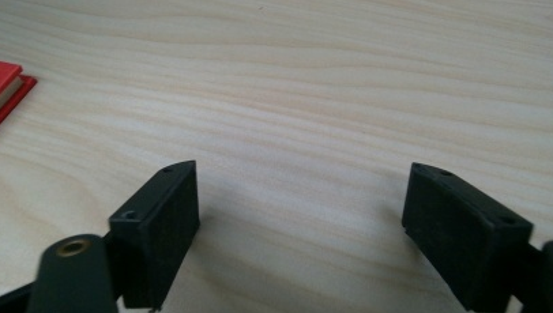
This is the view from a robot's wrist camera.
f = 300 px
Q: How far into the scene is point x=417, y=151, counting from the camera (centimeters)?
A: 11.9 cm
Q: I'd like the distance from the camera to the red book near x=0, y=90. (in centimeters)
A: 11.9 cm
Q: Quick sanity check: point x=226, y=184 more than 20 cm out from the camera?
A: No
Q: i need the depth for point x=41, y=272
(in centimeters)
A: 5.1 cm
Q: Along the viewing direction, how far away is point x=552, y=170 (centimeters)?
A: 11.5 cm
Q: 30 cm: is point x=356, y=90 farther than that from the camera?
A: No
Q: Give me the depth of point x=128, y=252. (in centimeters)
A: 6.1 cm
Q: What's the z-distance of point x=78, y=195 from the camera (centimeters)?
A: 10.7 cm
